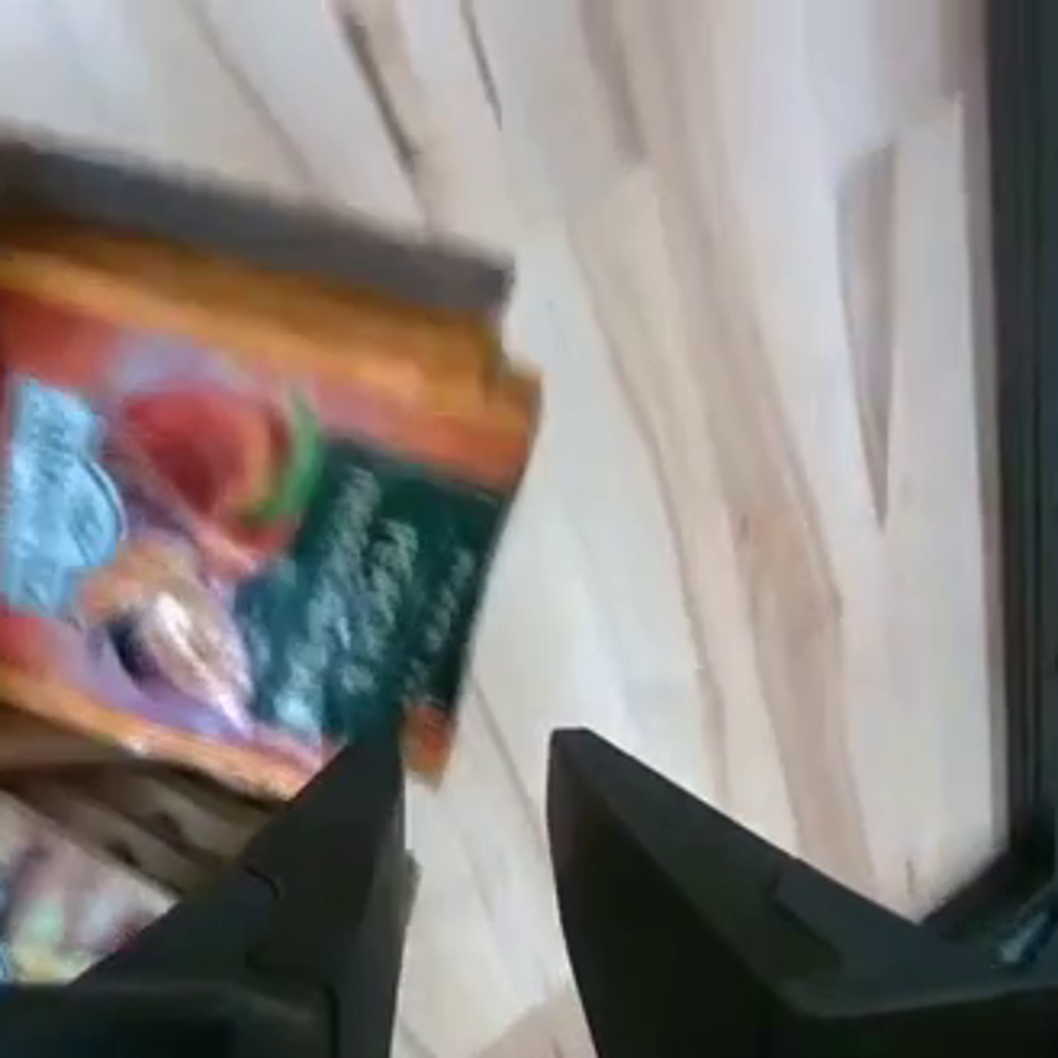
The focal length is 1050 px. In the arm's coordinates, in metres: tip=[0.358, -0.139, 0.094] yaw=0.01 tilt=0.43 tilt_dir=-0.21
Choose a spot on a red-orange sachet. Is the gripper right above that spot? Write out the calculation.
Red-orange sachet: at (204, 538)
Going straight down, the gripper lands at: (349, 618)
Error right in the image ≈ -0.016 m
Error up in the image ≈ 0.010 m
Image right, in the arm's axes = (cos(yaw), sin(yaw)) = (cos(0.01), sin(0.01)) = (1.000, 0.010)
Image up, in the arm's axes = (-sin(yaw), cos(yaw)) = (-0.010, 1.000)
Move = error right × image right + error up × image up = -0.016 × (1.000, 0.010) + 0.010 × (-0.010, 1.000) = (-0.016, 0.010) m
New position = tip + move = (0.358, -0.139) + (-0.016, 0.010) = (0.342, -0.129) m
Distance to move = √((-0.016)² + 0.010²) = 0.019 m
Lined up (within 0.02 m)? 0.019 < 0.02, so yes
